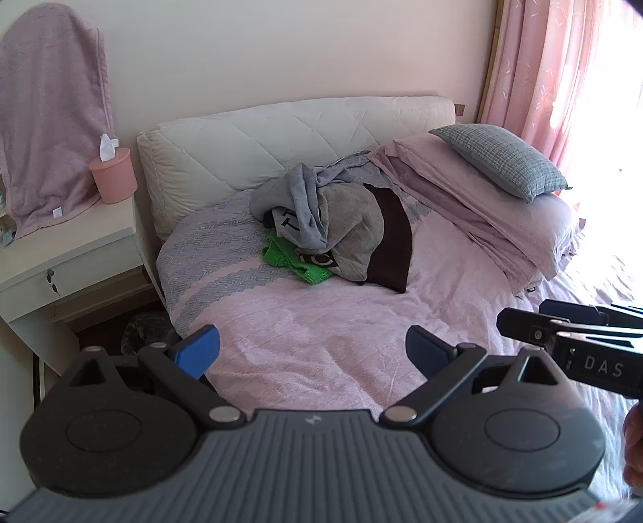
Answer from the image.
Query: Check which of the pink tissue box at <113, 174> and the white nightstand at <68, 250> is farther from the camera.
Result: the pink tissue box
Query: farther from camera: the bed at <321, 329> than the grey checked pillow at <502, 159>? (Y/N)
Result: N
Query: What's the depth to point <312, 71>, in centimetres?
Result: about 95.1 centimetres
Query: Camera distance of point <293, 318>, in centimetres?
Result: about 60.0 centimetres
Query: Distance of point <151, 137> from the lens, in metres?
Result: about 0.746 metres
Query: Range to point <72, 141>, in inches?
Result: about 23.5 inches
